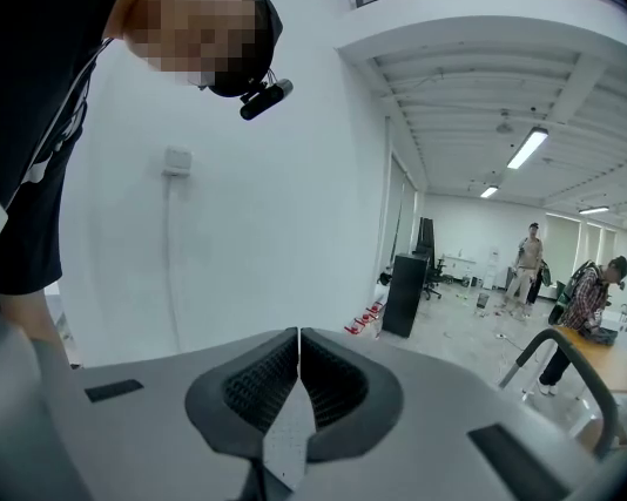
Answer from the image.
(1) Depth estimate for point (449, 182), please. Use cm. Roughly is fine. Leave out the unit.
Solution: 395
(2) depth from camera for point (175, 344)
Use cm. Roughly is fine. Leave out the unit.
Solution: 51
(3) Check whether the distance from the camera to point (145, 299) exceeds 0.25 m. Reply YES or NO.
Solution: YES
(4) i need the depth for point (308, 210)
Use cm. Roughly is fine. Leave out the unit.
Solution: 94
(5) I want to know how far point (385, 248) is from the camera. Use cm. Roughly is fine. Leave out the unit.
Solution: 303
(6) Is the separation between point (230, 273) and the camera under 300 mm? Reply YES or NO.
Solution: NO
